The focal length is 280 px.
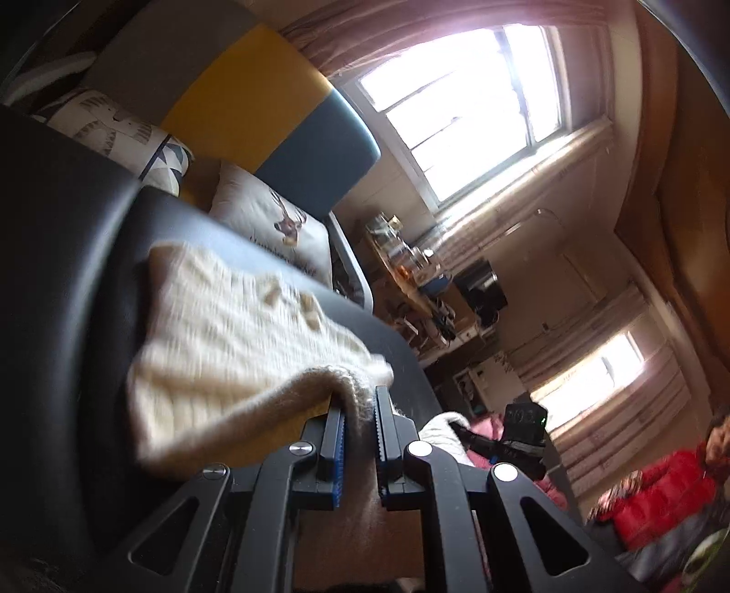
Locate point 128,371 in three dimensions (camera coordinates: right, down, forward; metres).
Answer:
(-0.192, 0.045, 0.174)

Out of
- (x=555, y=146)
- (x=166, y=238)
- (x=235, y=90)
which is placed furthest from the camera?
(x=555, y=146)

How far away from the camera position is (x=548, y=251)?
2428 millimetres

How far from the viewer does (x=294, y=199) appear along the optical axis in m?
1.005

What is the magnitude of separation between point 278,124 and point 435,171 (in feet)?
3.722

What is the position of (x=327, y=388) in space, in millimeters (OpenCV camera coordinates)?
(-14, 31, 119)

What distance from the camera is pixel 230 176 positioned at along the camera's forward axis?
73.2cm

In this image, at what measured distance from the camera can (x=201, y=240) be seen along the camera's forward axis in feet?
1.163

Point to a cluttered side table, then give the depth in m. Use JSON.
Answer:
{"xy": [410, 269], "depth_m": 1.623}

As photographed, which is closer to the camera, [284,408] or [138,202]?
[284,408]

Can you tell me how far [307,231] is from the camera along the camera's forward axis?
3.045 ft

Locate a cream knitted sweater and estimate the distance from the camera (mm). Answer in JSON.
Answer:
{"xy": [237, 337], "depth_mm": 283}

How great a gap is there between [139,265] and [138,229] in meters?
0.060

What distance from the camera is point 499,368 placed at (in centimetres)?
268.6

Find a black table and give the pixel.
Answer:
(68, 255)

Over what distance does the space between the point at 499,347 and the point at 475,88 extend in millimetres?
2480

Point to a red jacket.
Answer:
[661,492]

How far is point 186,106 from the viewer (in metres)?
0.553

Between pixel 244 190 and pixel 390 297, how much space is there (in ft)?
3.328

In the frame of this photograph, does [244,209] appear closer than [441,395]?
Yes

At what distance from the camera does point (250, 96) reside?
63.5 cm
